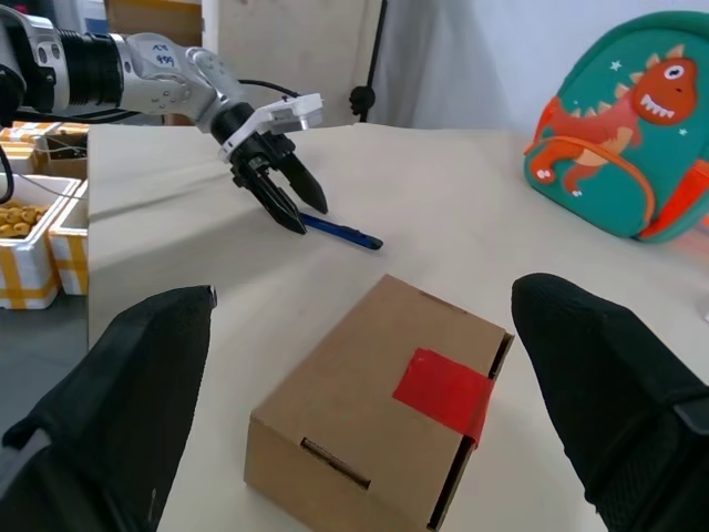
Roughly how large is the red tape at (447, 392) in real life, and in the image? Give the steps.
Physical size ~ 4.7 cm
Edge pixels: (406, 371), (486, 412)
Size in the image = sqrt((486 - 406)**2 + (412 - 371)**2) = 90 px
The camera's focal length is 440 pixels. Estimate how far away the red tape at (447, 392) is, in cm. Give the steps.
Depth = focal length * physical size / size in the image = 440 * 4.7 / 90 = 23.0 cm
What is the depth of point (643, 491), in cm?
6.3
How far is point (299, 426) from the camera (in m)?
0.21
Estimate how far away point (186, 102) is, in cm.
42.3
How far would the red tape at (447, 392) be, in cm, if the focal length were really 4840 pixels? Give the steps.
Depth = focal length * physical size / size in the image = 4840 * 4.7 / 90 = 252.8 cm
